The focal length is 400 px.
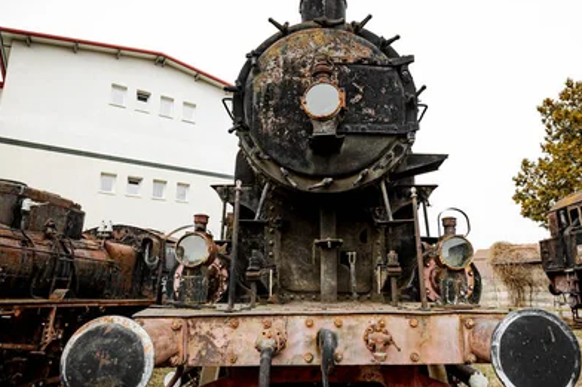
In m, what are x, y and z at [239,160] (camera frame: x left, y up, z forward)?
(0.45, 0.30, 3.76)

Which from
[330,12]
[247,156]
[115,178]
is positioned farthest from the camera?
[115,178]

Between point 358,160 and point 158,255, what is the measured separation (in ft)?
21.6

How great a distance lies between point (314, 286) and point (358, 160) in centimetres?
104

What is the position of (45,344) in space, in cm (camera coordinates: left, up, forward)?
(297, -186, 524)

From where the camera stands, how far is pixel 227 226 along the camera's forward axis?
376 centimetres

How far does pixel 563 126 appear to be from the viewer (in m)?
15.1

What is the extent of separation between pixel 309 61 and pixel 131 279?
6001mm

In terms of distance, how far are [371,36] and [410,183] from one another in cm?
127

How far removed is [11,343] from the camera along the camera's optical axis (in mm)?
5023

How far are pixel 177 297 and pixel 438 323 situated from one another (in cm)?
170

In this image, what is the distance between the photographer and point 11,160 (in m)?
14.8

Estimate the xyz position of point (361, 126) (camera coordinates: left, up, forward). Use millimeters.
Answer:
(-518, 480, 2850)

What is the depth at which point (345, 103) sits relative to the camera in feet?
9.12

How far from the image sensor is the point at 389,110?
293cm

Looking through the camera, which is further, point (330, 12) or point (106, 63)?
point (106, 63)

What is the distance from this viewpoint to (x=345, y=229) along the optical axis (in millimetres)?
3160

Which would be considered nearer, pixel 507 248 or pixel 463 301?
pixel 463 301

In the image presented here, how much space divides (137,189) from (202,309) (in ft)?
50.7

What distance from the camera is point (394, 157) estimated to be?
281 cm

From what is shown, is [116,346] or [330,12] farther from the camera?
[330,12]

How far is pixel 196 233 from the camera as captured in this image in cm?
263

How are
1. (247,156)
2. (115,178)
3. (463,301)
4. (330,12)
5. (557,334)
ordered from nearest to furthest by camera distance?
(557,334)
(463,301)
(247,156)
(330,12)
(115,178)
